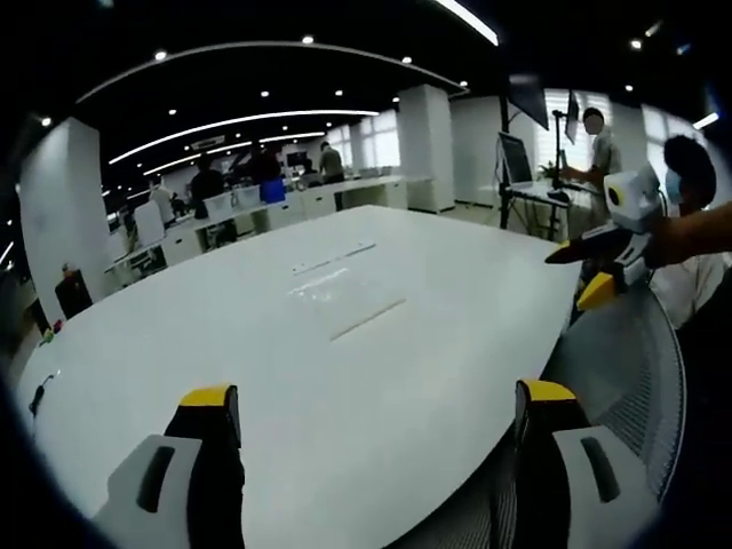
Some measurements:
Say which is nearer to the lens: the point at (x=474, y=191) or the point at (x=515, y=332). the point at (x=515, y=332)
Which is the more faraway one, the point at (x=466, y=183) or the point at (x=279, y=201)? the point at (x=466, y=183)
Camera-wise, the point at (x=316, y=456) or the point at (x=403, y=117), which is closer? The point at (x=316, y=456), by the look of it.
